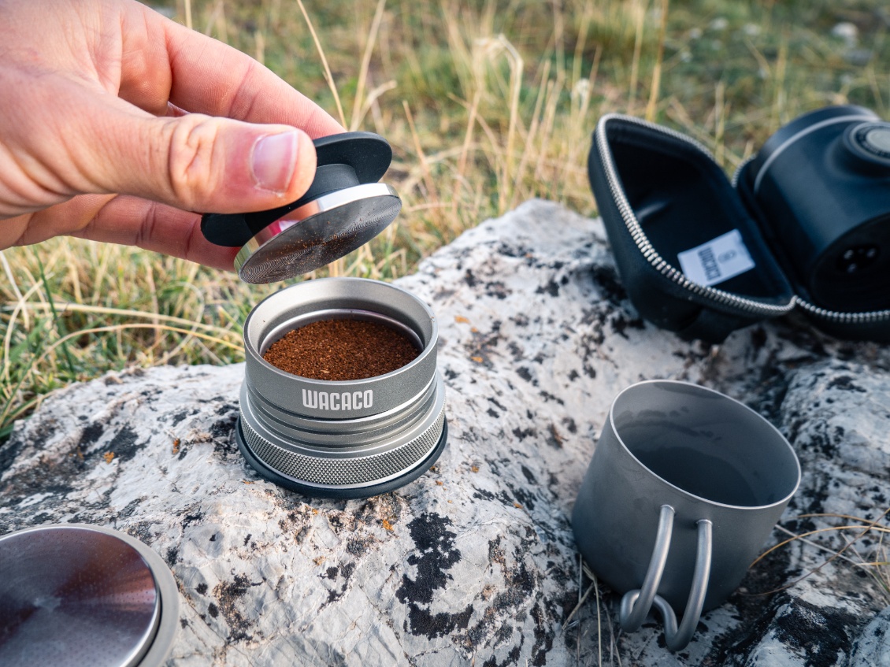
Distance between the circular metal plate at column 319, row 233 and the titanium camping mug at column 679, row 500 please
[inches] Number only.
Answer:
5.9
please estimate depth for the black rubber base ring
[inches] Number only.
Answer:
13.7
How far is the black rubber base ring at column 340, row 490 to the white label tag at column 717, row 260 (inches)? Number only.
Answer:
10.4
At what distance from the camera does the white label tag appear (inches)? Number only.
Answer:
20.6
